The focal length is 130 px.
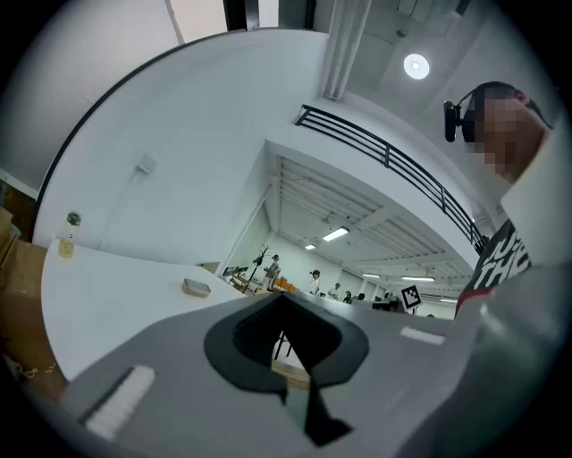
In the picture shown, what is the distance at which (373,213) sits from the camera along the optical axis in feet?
7.04

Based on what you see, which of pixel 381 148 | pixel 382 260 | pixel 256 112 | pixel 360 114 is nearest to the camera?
pixel 256 112

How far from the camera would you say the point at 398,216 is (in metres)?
1.95

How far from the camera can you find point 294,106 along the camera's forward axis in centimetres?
166.3

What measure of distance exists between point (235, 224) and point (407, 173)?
2969 mm

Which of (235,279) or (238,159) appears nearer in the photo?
(238,159)

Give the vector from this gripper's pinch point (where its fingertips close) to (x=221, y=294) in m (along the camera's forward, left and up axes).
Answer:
(0.734, 0.463, -0.418)

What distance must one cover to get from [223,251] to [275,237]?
3.83 meters

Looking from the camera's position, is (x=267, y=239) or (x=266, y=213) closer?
(x=266, y=213)

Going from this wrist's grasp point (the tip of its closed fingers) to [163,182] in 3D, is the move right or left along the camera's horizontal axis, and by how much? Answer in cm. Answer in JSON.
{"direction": "left", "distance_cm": 71.8}

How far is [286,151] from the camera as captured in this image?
1559 mm

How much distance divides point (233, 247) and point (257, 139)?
1700 mm

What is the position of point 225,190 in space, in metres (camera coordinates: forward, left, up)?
(1.302, 0.620, 0.385)

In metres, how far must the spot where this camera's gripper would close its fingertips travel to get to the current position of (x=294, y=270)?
5.62

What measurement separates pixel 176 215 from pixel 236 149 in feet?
2.55

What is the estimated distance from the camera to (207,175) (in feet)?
3.11

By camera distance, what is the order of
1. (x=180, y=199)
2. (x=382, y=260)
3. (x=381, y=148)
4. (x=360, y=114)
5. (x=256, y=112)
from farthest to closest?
(x=382, y=260)
(x=360, y=114)
(x=381, y=148)
(x=256, y=112)
(x=180, y=199)

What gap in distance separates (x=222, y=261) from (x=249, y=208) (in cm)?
98.2

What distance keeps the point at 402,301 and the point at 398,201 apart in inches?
66.83

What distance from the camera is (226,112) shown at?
74.7cm

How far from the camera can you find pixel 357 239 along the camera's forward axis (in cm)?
353.3

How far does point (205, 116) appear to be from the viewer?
62.0cm

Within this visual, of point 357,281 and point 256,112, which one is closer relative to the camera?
point 256,112

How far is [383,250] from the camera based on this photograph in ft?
10.91

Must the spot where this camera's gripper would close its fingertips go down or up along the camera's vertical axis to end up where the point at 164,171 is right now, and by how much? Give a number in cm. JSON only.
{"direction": "up", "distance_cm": 37.6}

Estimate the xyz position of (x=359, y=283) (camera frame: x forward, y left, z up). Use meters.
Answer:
(5.404, -3.346, -2.488)

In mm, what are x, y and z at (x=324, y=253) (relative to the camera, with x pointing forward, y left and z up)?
(5544, -1665, -1083)
